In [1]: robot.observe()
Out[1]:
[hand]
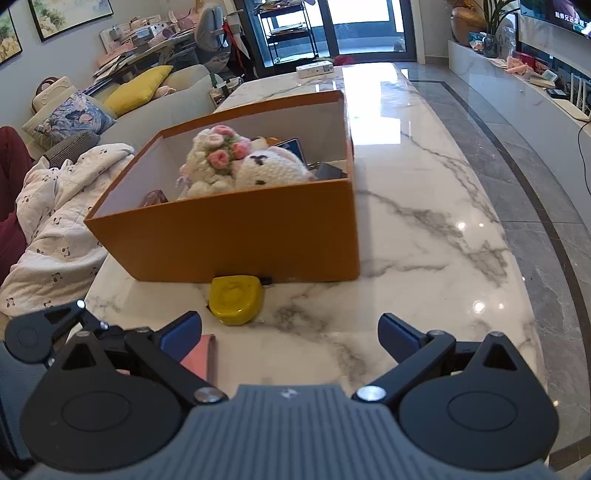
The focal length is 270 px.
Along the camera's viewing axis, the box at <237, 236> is 23.5 centimetres out.
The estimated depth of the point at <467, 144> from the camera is 102.8 centimetres.
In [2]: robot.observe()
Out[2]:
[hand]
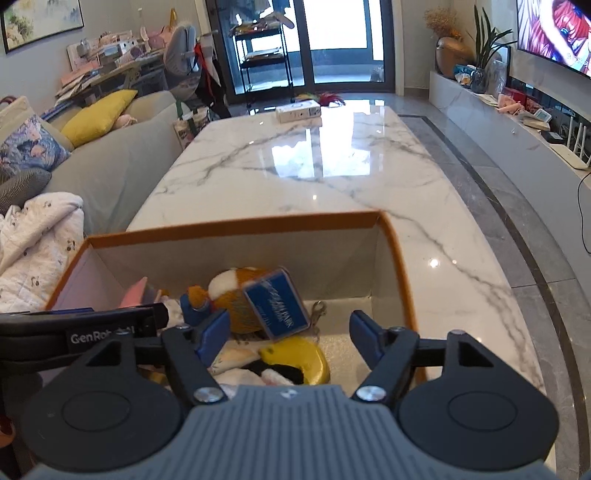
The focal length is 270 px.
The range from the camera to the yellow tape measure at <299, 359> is 20.5 centimetres.
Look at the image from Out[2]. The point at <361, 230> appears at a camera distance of 21.3 centimetres.
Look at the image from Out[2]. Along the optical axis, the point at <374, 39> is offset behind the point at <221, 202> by 157.6 centimetres.
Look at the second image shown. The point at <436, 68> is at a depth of 169.6 centimetres.
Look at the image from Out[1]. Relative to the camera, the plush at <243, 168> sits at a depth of 21.0 centimetres.
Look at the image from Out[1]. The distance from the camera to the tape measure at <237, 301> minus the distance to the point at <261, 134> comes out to -12.0 centimetres.
